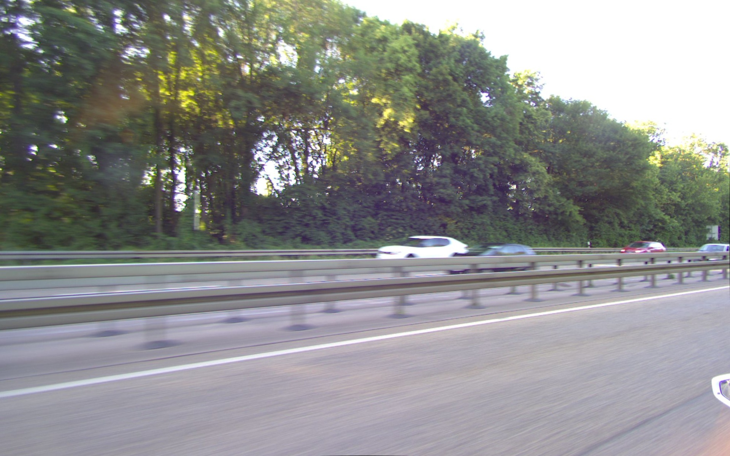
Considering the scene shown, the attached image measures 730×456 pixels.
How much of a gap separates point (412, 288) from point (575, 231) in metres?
38.0

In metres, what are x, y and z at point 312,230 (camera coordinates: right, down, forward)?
(-3.89, -0.04, 26.28)

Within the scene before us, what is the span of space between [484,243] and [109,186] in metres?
27.1

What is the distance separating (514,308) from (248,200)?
22905mm

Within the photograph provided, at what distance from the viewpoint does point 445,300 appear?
30.4 ft

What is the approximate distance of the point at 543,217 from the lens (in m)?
36.4

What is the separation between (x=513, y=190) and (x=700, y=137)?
3907 centimetres

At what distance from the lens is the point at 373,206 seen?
29202 mm

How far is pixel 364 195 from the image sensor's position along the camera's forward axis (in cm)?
2845

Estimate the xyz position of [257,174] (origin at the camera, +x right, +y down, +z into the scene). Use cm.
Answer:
(-809, -396, 2738)

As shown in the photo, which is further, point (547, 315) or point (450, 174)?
point (450, 174)

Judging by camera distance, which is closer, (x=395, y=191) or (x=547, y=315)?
(x=547, y=315)

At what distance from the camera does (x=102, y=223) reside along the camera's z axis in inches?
794

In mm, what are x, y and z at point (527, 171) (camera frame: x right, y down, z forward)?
(13870, -4994, 32620)

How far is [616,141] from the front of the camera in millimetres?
34016

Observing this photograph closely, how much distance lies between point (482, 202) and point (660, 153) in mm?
42694

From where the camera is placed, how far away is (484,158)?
98.5 feet

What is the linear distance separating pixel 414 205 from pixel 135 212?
61.2 feet

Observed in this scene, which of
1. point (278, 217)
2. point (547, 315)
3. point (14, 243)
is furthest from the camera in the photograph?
point (278, 217)

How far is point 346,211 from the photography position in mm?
27390

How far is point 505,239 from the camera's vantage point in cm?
3398

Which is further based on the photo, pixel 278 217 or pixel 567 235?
pixel 567 235

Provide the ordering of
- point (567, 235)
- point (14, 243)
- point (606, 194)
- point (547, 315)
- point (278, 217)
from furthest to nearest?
1. point (606, 194)
2. point (567, 235)
3. point (278, 217)
4. point (14, 243)
5. point (547, 315)
